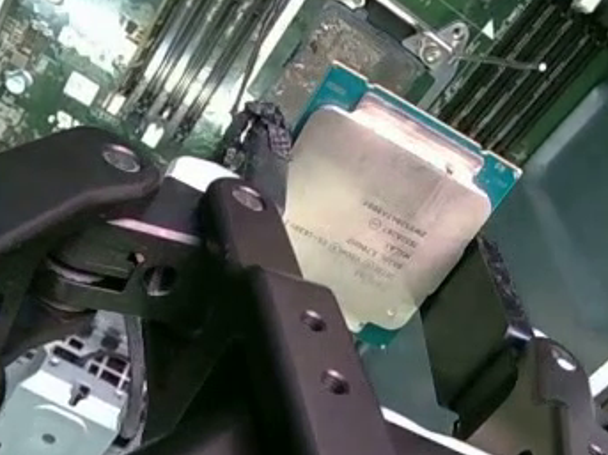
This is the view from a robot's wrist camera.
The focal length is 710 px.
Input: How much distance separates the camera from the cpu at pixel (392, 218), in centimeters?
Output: It's roughly 14.8 cm from the lens.
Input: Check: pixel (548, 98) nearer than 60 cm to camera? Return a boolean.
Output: True
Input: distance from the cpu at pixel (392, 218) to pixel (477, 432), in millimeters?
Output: 48 mm or so.
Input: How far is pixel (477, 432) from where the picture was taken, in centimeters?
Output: It's roughly 12.0 cm from the lens.
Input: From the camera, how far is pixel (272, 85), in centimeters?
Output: The camera is 31.3 cm from pixel (272, 85).
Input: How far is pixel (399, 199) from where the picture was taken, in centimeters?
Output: Depth: 14.6 cm.
